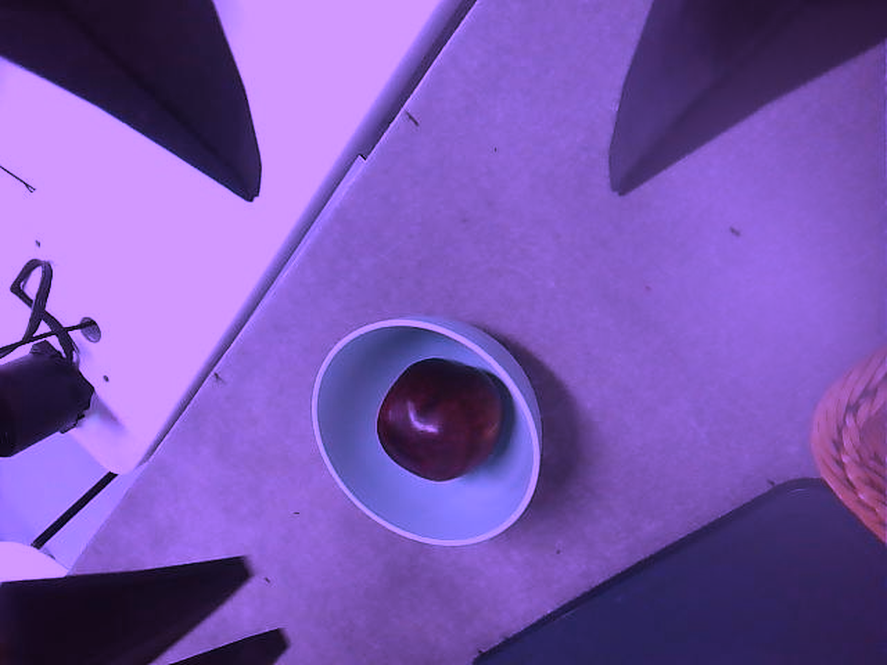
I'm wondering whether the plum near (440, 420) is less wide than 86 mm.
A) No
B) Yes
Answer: B)
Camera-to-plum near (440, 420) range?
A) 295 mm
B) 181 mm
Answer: A)
